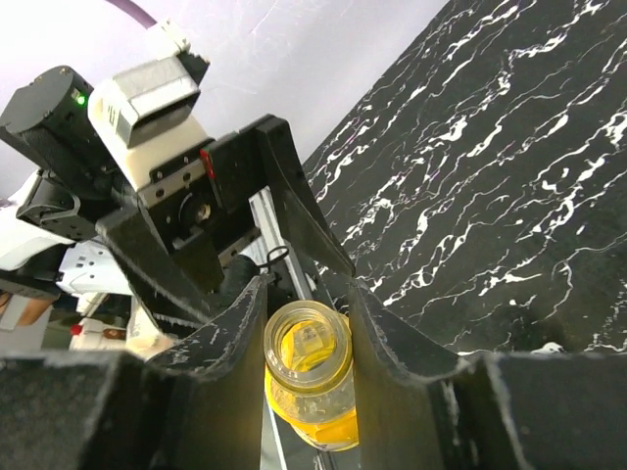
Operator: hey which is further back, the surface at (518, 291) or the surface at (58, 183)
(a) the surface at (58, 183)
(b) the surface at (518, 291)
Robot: (b) the surface at (518, 291)
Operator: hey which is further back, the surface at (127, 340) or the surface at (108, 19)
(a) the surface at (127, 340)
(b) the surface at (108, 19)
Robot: (a) the surface at (127, 340)
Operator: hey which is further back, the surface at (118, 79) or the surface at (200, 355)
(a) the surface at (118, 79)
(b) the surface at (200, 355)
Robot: (a) the surface at (118, 79)
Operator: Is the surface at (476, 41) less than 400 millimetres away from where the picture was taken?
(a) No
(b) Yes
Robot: (a) No
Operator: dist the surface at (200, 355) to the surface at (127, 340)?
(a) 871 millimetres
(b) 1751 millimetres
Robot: (a) 871 millimetres
